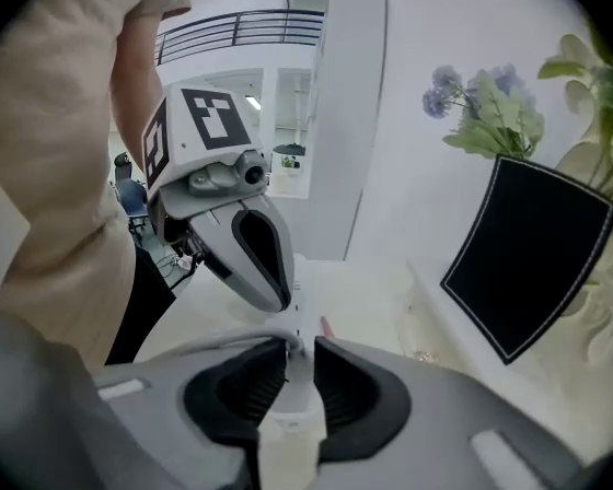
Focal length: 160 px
Operator: At what distance from the camera does point (416, 271) appear? No need to be exact. Don't use digits.
Robot: sixteen centimetres
Operator: How far away from the viewer does point (176, 163) sit? No need to be exact. Don't use digits.
Robot: seven centimetres
Operator: the depth at point (359, 275)? No need to be exact. Don't use digits.
Robot: twenty-nine centimetres
Operator: camera to point (293, 199) distance pls
No need to be exact. Don't use digits.
Robot: eighty centimetres
Operator: Say whether point (218, 293) sits closer to the lens than point (413, 303) does. (Y/N)
Robot: N
Operator: Not the pixel distance, the real one: how far is point (416, 271) from point (359, 275)? No need to be exact. Don't use digits.
Robot: fourteen centimetres
Operator: Roughly how far is point (229, 149) from point (218, 293) in the actual scene? No need to be exact. Don't use digits.
Robot: twenty centimetres
Operator: Compute the norm of the vector from point (293, 199) to point (176, 163). No need to be exact. Don't use digits.
Robot: seventy-four centimetres
